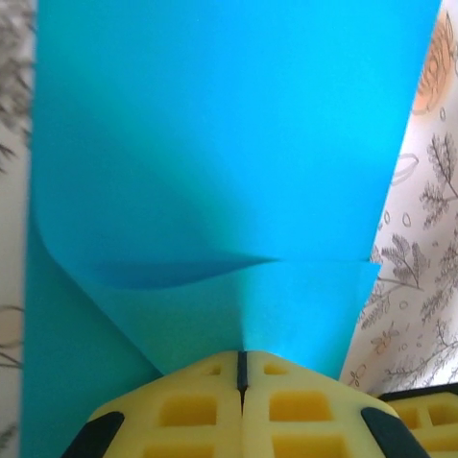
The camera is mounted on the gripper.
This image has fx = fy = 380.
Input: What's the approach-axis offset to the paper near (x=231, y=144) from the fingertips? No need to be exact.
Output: approx. 7 millimetres
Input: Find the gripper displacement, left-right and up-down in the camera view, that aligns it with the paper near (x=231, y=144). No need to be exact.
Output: left by 2 millimetres, up by 54 millimetres
